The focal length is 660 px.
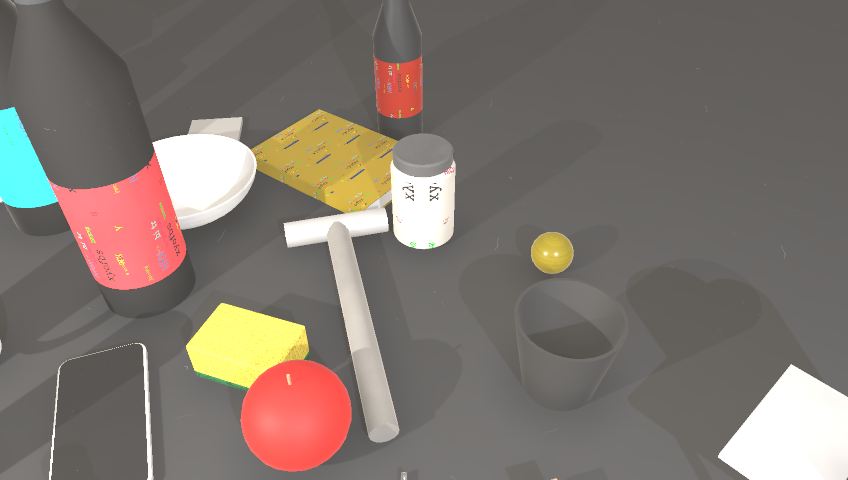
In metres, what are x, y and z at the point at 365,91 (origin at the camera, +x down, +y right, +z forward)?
(-0.221, -0.087, 0.974)

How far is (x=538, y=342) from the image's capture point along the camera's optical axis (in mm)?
583

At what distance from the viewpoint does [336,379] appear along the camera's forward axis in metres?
0.50

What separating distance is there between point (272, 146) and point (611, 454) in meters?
0.54

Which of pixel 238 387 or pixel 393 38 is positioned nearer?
pixel 238 387

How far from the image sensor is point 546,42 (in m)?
1.10

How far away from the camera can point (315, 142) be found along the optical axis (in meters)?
0.83

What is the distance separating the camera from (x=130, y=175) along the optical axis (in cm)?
54.5

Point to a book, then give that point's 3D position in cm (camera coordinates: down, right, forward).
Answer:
[331,162], at (-9.4, -11.3, 80.0)

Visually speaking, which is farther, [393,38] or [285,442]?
[393,38]

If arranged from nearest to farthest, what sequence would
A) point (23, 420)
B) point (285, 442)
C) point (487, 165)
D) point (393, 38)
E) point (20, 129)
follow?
point (285, 442), point (23, 420), point (20, 129), point (393, 38), point (487, 165)

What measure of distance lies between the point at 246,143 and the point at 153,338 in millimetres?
336

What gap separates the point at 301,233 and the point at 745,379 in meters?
0.45

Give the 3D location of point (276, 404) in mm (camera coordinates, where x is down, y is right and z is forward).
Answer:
(118, -106, 470)

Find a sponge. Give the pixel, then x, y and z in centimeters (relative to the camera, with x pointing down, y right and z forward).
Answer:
[244,345], at (8.9, -15.2, 55.5)

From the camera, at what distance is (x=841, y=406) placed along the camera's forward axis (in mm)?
460

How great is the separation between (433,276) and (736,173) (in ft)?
1.37

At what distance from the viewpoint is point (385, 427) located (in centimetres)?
51.7

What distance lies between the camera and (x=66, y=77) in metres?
0.48
